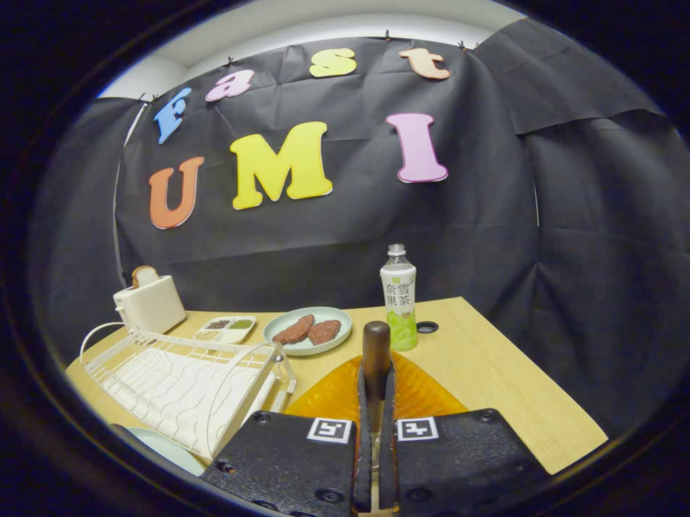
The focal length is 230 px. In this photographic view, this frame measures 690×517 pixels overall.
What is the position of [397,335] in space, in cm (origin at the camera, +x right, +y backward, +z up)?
(8.7, -37.3, -15.3)

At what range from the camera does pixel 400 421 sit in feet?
0.19

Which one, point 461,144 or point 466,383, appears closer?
point 466,383

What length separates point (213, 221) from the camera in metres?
0.71

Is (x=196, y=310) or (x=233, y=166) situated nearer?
(x=233, y=166)

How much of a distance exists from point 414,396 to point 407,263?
11.39 inches

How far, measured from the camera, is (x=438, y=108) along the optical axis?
0.60 metres

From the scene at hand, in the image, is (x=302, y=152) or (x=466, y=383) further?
(x=302, y=152)

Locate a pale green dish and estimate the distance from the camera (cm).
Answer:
(307, 329), 47.9 cm

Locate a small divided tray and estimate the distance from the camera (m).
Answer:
(226,327), 0.525 m

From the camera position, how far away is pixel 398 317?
366 mm

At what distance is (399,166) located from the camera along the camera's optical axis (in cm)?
65.5

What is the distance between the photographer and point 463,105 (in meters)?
0.58

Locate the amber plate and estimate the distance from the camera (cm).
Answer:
(348, 396), 8.7 cm

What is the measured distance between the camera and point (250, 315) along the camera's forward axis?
64.6 centimetres

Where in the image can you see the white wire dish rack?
(182,380)

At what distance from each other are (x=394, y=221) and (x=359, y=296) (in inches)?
11.34

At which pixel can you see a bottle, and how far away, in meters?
(399,297), 0.357 meters

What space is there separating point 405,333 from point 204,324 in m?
0.57

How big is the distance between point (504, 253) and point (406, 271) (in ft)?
1.71

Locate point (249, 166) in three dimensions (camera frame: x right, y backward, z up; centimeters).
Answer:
(-33.7, -68.0, 35.7)

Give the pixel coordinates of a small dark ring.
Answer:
(425, 327)

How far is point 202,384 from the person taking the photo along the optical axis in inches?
10.89
